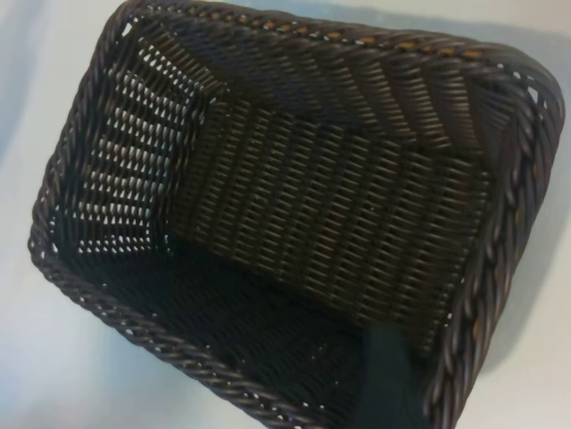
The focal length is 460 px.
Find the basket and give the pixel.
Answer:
(161, 335)

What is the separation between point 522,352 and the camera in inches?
9.94

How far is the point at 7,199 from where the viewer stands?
446 mm

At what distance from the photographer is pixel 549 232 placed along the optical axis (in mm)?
263

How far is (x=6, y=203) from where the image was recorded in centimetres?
44.7

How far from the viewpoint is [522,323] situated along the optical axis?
0.840 feet

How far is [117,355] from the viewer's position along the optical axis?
15.20 inches

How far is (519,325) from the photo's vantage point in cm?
25.6

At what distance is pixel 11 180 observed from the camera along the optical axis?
447 millimetres
